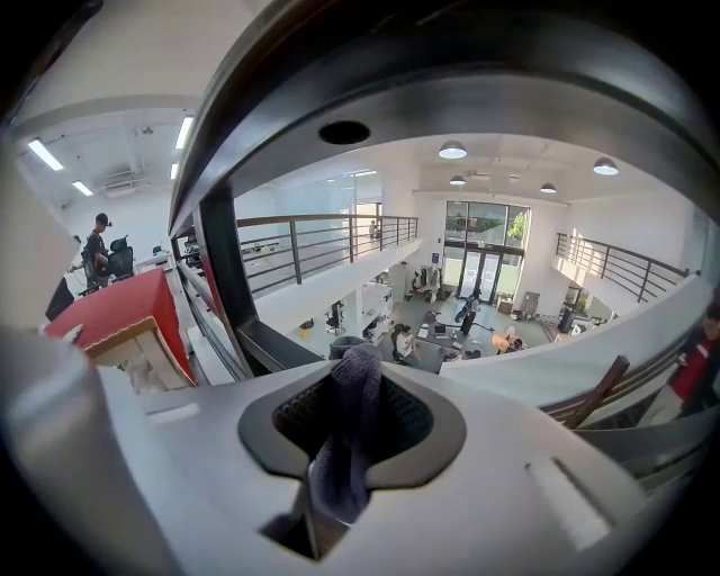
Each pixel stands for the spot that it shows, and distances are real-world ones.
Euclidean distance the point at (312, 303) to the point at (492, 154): 6.30 m
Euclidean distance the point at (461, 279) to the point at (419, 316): 2.61 m
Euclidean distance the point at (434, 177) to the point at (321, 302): 6.20 m
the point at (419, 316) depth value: 5.91 m
